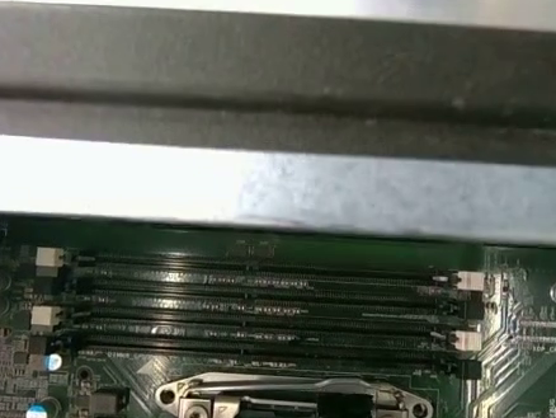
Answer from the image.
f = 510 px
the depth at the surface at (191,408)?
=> ~18.3 cm.
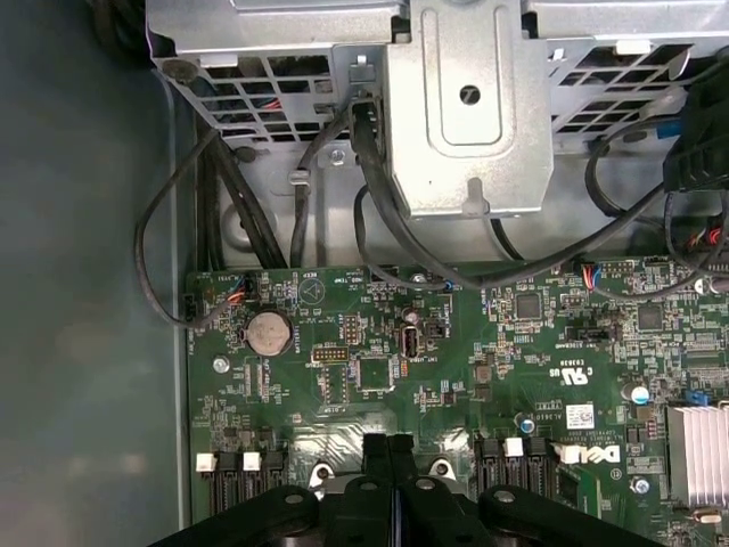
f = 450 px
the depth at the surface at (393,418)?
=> ~21.2 cm.
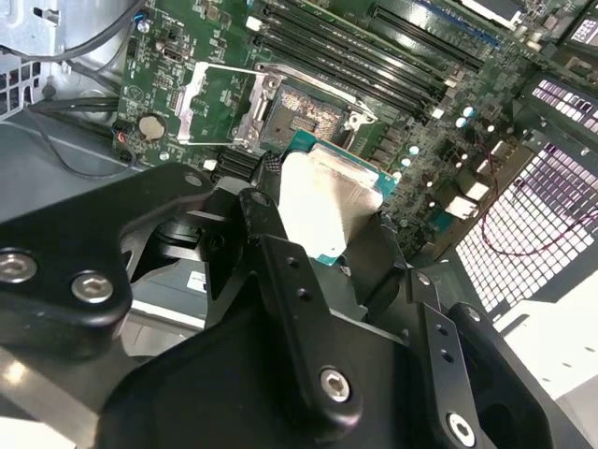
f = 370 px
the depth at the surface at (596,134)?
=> ~22.1 cm.
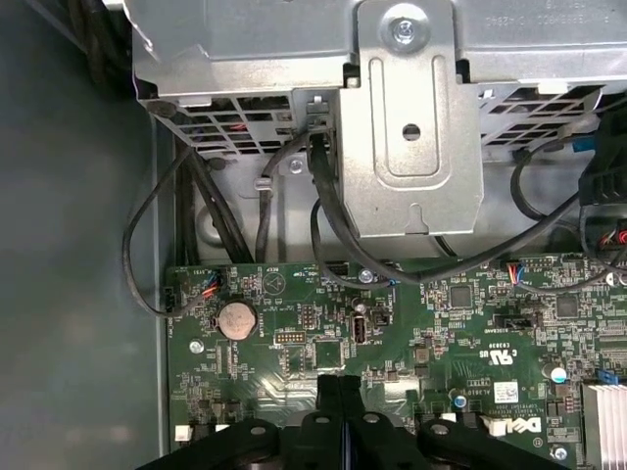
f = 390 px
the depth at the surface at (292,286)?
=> ~21.4 cm.
